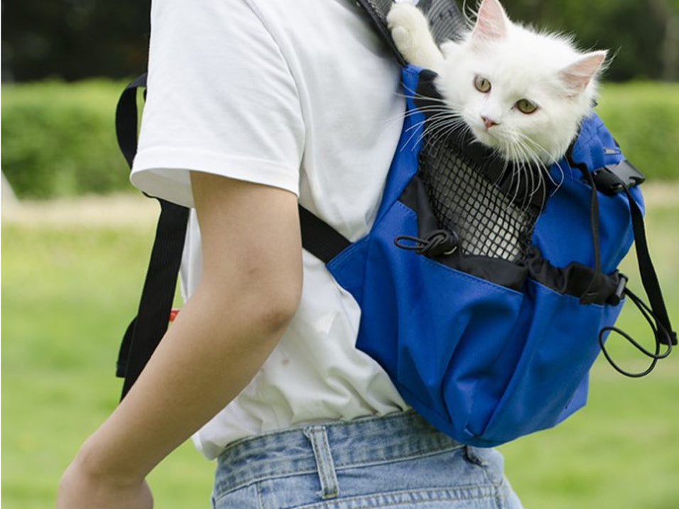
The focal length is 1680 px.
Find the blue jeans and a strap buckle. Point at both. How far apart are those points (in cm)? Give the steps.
Blue jeans: pixel (366, 502), depth ≈ 138.1 cm
Strap buckle: pixel (617, 177), depth ≈ 141.9 cm
Offset across the image ≈ 34.2 cm
Depth offset = 141.9 - 138.1 = 3.8 cm
Straight-line distance = √(offset across the image² + depth offset²) = √(34.2² + 3.8²) = 34.4 cm
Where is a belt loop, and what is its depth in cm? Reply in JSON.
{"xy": [322, 460], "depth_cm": 138.1}
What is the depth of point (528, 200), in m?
1.429
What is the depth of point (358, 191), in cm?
140.7
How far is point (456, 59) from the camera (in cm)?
157.5
